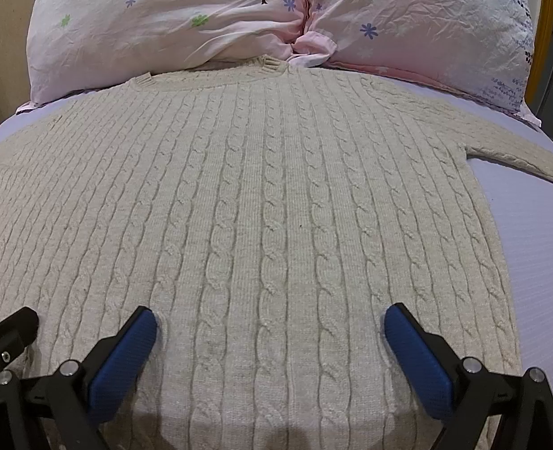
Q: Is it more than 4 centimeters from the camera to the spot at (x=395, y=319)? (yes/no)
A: Yes
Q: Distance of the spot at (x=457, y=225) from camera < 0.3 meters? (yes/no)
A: Yes
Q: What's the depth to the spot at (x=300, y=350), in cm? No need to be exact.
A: 11 centimeters
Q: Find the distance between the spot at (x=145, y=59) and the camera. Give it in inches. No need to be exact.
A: 14 inches
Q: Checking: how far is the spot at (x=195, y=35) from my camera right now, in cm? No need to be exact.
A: 33 centimeters
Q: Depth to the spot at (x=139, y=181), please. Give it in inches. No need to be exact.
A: 7 inches
